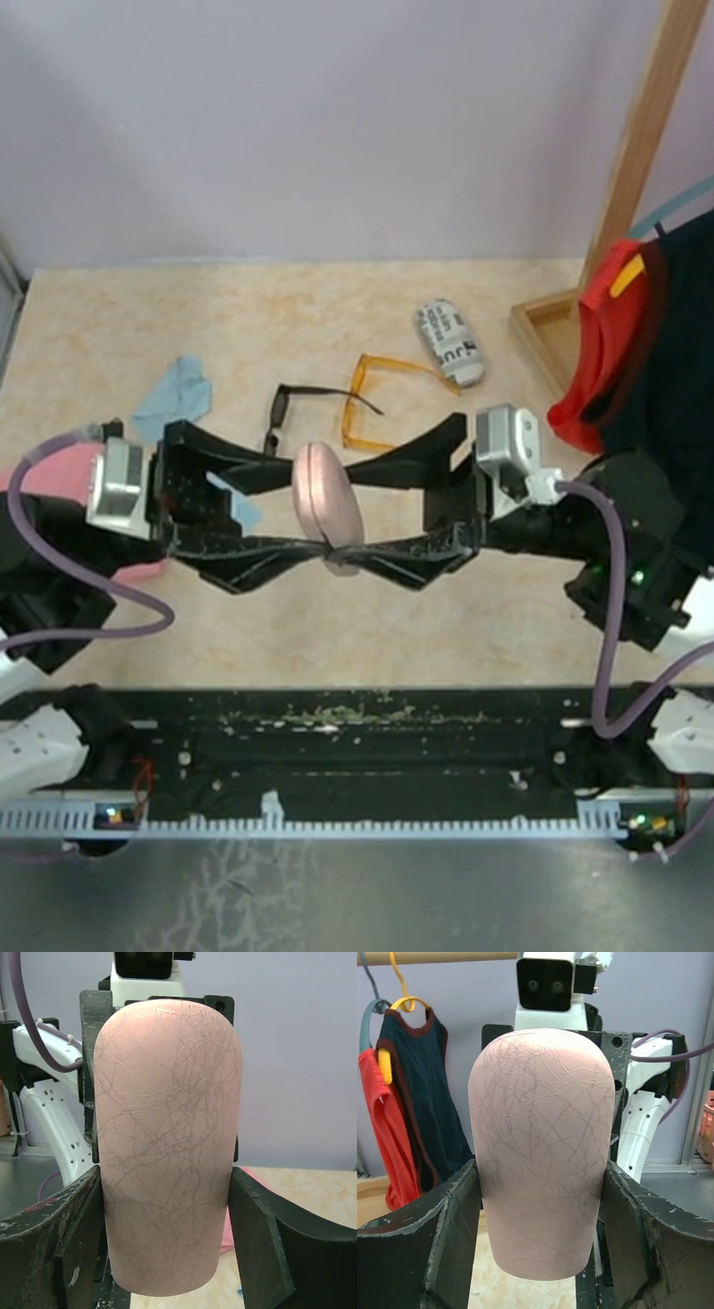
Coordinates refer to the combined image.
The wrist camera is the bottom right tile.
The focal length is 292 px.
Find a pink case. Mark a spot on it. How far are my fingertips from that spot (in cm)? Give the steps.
Where the fingertips would meet: at (543, 1168), depth: about 14.9 cm
Pink case: at (541, 1138), depth: about 11.3 cm
Ahead = object depth - fingertip depth = 11.3 - 14.9 = -3.6 cm
Right of the fingertips: about -0.1 cm
Down from the fingertips: about -1.6 cm
Straight-line distance = sqrt(ahead^2 + right^2 + down^2) = sqrt((-3.6)^2 + (-0.1)^2 + (-1.6)^2) = 3.9 cm
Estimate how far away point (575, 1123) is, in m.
0.11
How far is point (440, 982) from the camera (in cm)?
68.5
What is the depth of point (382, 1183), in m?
0.79
